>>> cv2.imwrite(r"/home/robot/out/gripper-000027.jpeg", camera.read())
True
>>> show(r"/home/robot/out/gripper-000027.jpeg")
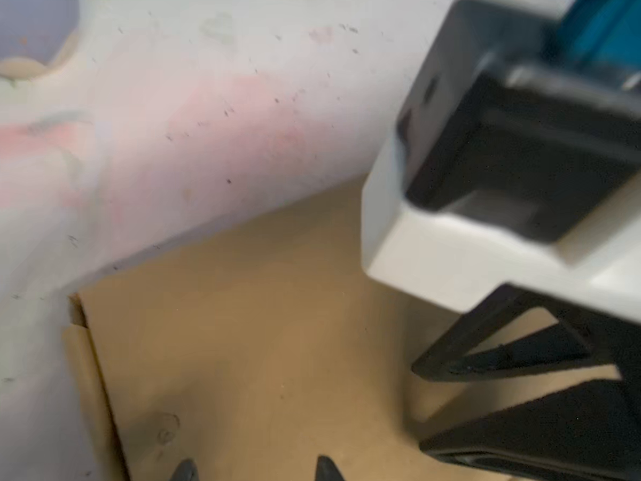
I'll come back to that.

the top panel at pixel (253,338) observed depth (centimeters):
17.0
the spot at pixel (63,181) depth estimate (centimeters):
23.9
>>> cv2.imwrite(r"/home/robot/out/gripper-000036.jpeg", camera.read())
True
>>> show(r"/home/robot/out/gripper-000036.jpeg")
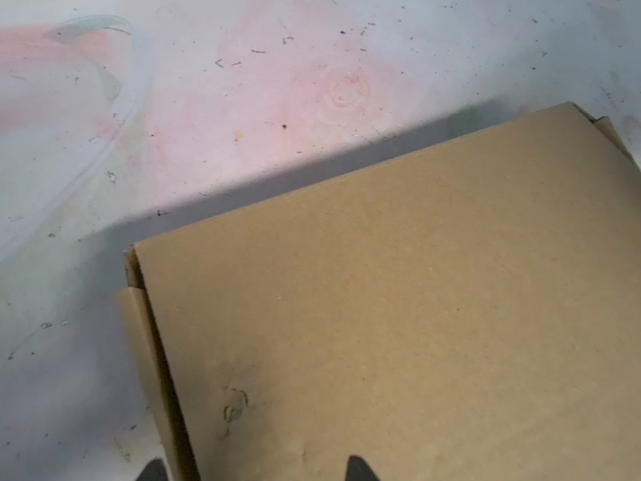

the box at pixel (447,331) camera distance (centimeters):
16.6
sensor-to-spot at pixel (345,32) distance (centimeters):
29.9
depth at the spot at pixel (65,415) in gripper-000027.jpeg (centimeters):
17.1
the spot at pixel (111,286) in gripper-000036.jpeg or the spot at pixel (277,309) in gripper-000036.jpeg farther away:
spot at pixel (111,286) in gripper-000036.jpeg
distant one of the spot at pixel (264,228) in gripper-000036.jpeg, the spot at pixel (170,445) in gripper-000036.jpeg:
spot at pixel (264,228) in gripper-000036.jpeg
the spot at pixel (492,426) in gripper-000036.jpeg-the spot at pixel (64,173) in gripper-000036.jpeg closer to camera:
spot at pixel (492,426) in gripper-000036.jpeg
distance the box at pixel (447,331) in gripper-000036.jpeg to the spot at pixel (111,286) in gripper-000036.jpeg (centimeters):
17.3
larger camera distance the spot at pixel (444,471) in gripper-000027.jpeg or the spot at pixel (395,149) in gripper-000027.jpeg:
spot at pixel (444,471) in gripper-000027.jpeg
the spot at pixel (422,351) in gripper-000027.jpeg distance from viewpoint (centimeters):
19.1
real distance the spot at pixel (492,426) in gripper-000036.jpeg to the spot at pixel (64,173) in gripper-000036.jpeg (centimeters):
25.0
